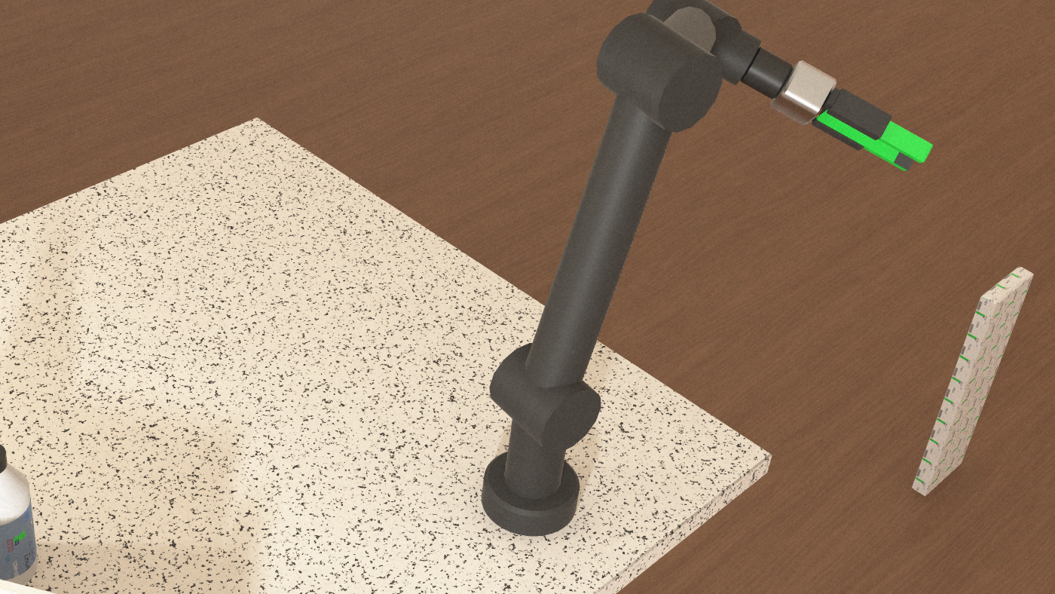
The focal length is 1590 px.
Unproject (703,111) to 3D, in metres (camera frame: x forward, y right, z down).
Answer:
(1.342, 0.149, -0.157)

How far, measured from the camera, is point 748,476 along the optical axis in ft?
5.466

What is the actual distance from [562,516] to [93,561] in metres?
0.444

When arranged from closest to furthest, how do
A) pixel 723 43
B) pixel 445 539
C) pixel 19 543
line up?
pixel 19 543 < pixel 445 539 < pixel 723 43

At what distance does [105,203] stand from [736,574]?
138.5cm

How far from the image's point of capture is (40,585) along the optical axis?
1440 millimetres

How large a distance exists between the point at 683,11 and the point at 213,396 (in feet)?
2.062

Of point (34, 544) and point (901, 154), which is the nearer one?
point (34, 544)

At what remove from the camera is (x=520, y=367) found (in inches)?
58.46

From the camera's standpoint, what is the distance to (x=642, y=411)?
67.62 inches

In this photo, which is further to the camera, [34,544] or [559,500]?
[559,500]

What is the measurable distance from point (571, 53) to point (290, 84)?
766 mm

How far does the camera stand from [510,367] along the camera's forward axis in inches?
58.59

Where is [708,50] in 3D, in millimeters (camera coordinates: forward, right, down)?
(1558, 178, -242)

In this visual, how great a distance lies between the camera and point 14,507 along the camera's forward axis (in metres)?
1.378

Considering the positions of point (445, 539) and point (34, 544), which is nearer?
point (34, 544)

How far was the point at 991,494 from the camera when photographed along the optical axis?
3.033 meters

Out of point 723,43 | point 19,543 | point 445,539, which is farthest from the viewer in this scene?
point 723,43

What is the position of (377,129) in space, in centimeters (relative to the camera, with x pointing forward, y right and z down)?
(380.9, -35.9, -40.2)

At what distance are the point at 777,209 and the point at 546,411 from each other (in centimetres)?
236.3

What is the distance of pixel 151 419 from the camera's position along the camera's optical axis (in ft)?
5.331

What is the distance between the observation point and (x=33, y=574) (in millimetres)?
1447

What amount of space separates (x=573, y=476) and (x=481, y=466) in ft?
0.340
